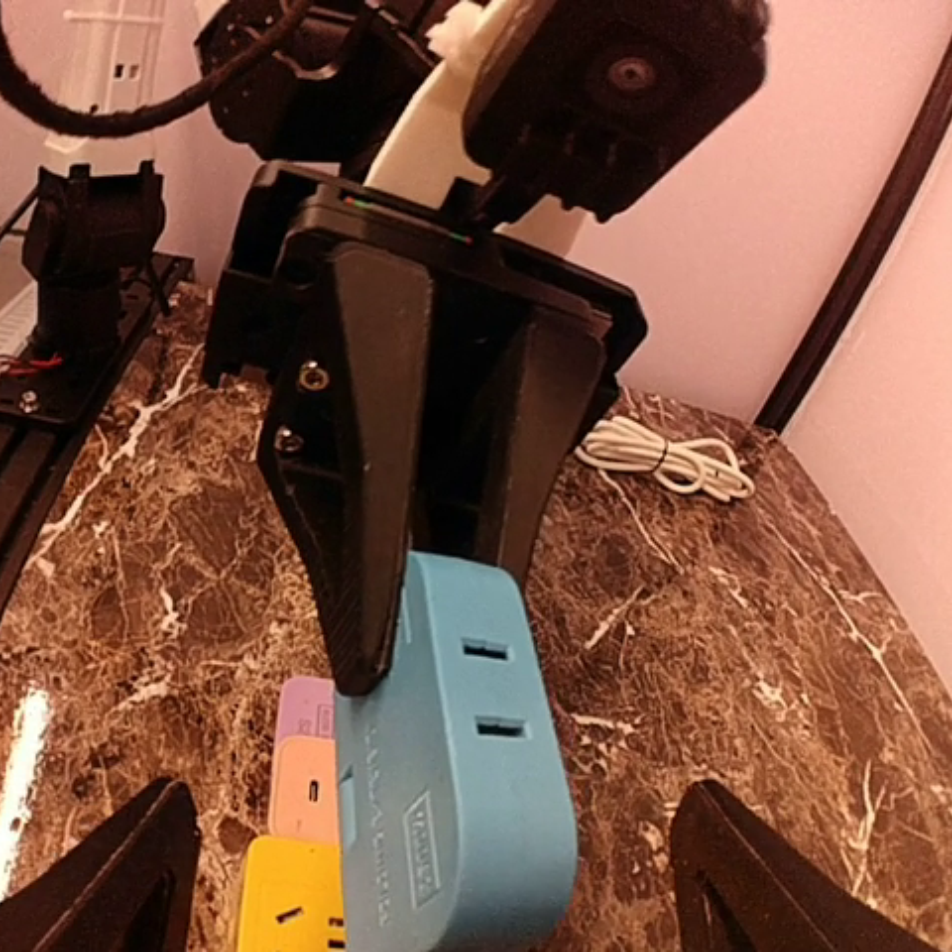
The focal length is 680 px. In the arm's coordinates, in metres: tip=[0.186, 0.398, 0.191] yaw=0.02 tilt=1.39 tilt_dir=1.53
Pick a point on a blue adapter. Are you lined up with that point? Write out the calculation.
Blue adapter: at (457, 808)
Going straight down, the gripper lands at: (437, 823)
Gap right in the image ≈ -0.006 m (as if seen from straight overhead; perspective puts the point's pixel right of the landing spot)
Gap up in the image ≈ -0.009 m (as if seen from straight overhead; perspective puts the point's pixel above the landing spot)
Image right, in the arm's axes = (cos(yaw), sin(yaw)) = (cos(0.02), sin(0.02)) = (1.000, 0.020)
Image up, in the arm's axes = (-sin(yaw), cos(yaw)) = (-0.020, 1.000)
Move = gap right * image right + gap up * image up = -0.006 * (1.000, 0.020) + (-0.009) * (-0.020, 1.000) = (-0.006, -0.009) m
New position = tip + move = (0.186, 0.398) + (-0.006, -0.009) = (0.180, 0.389) m
Distance to move = sqrt((-0.006)^2 + (-0.009)^2) = 0.011 m
Lined up (within 0.02 m)? 0.011 < 0.02, so yes
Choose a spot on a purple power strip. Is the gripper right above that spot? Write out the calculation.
Purple power strip: at (306, 705)
Going straight down, the gripper lands at: (437, 823)
Gap right in the image ≈ -0.009 m
Gap up in the image ≈ 0.118 m
Image right, in the arm's axes = (cos(yaw), sin(yaw)) = (cos(0.02), sin(0.02)) = (1.000, 0.020)
Image up, in the arm's axes = (-sin(yaw), cos(yaw)) = (-0.020, 1.000)
Move = gap right * image right + gap up * image up = -0.009 * (1.000, 0.020) + 0.118 * (-0.020, 1.000) = (-0.011, 0.118) m
New position = tip + move = (0.186, 0.398) + (-0.011, 0.118) = (0.175, 0.516) m
Distance to move = sqrt((-0.011)^2 + 0.118^2) = 0.119 m
Lined up (within 0.02 m)? 0.119 >= 0.02, so no
